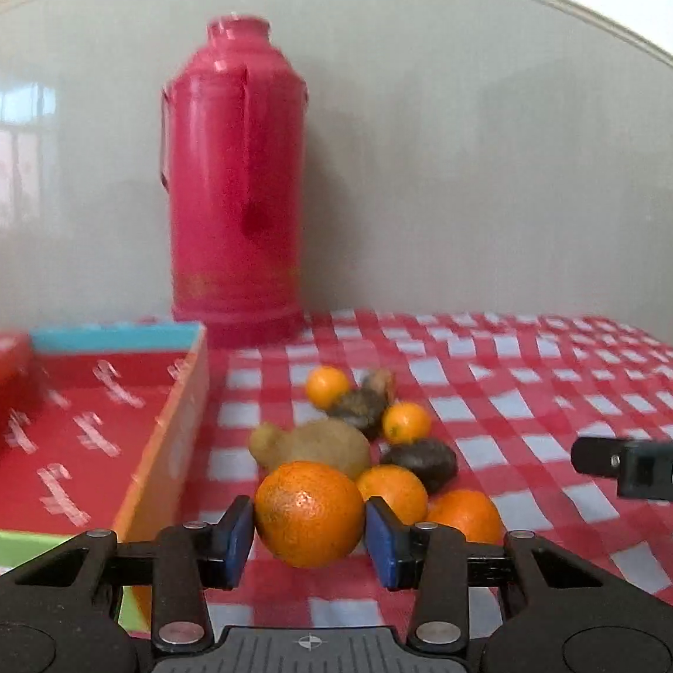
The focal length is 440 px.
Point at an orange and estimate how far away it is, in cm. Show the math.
Position in the image: (308, 508)
Edges: (309, 461), (309, 567)
Apparent span = 567 - 461 = 106 px
Actual span ≈ 3.4 cm
Distance from the camera = focal length · actual span / apparent span = 440 · 3.4 / 106 = 14.1 cm
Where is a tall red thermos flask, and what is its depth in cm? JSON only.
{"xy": [233, 108], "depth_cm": 33.1}
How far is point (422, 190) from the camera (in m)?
0.528
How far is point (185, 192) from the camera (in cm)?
38.1
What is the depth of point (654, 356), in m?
0.475
